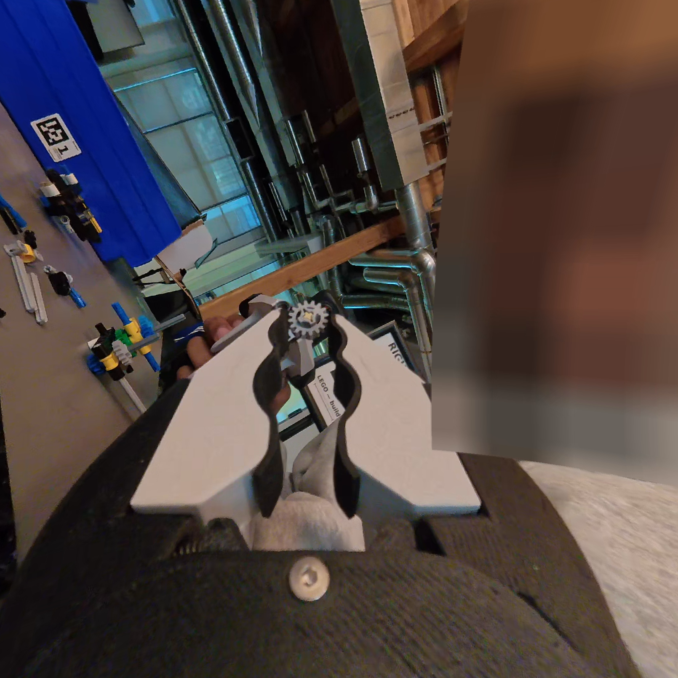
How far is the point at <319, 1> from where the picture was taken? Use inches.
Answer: 132.7
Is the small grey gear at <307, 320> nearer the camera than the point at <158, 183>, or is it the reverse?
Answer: small grey gear at <307, 320>
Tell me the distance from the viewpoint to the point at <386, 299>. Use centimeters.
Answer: 385.0
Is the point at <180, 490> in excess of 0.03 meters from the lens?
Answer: Yes
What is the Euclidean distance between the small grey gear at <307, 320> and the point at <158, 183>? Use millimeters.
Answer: 373
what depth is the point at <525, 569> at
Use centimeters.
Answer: 5.7
